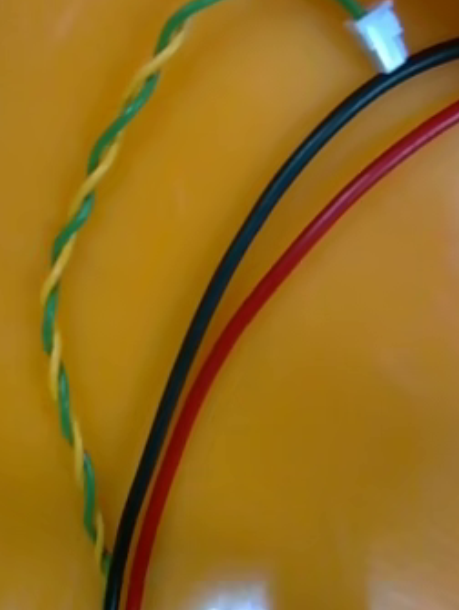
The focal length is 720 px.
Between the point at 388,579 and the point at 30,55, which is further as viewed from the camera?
the point at 388,579

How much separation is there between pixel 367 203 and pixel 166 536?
4.6 cm

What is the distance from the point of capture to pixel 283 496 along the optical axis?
0.285 ft

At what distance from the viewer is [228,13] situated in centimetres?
7.2

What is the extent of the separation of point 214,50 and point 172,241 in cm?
1.9

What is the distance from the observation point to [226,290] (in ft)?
0.261

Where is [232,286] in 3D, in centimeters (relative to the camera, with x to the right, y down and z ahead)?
(0.0, -0.2, 7.9)

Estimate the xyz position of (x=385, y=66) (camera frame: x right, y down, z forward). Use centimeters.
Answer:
(1.5, -2.3, 7.4)

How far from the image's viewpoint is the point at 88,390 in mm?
81

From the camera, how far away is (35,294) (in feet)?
0.254

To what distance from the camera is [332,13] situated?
73 mm

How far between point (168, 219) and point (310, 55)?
0.021 metres

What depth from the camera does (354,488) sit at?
87 millimetres

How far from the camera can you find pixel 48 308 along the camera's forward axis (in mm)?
77
